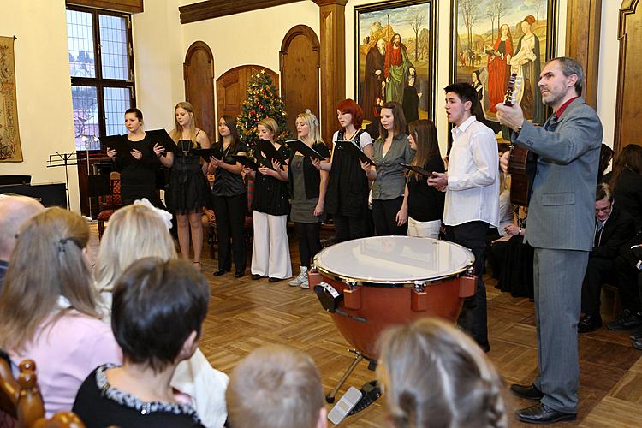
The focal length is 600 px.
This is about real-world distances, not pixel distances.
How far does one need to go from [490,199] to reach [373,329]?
1.33m

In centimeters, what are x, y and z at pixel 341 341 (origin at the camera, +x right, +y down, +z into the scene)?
(15, 89, 419)

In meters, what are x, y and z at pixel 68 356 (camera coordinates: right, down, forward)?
(-0.72, 0.41, 1.73)

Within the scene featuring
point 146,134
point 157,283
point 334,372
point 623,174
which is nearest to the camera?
point 157,283

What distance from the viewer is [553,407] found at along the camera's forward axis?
2.97m

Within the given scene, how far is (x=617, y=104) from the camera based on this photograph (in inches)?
235

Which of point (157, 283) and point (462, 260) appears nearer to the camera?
point (157, 283)

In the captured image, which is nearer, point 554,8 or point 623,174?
point 623,174

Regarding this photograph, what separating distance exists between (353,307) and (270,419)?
67.7 inches

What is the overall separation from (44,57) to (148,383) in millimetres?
8928

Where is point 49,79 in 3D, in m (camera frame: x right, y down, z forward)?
(-4.12, -2.05, 9.14)

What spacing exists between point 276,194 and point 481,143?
2.51 meters

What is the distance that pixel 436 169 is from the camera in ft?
14.5

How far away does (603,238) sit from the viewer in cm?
461

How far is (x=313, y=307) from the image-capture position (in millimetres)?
5012

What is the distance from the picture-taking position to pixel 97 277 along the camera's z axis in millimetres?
2107

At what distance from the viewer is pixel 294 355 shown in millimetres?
1278

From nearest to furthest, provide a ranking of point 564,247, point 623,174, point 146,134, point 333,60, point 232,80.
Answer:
point 564,247, point 623,174, point 146,134, point 333,60, point 232,80

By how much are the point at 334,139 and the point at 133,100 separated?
22.2ft

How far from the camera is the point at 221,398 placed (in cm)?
206

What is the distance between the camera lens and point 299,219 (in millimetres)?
5703

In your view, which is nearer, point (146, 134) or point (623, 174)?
point (623, 174)

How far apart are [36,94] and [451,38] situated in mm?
6105
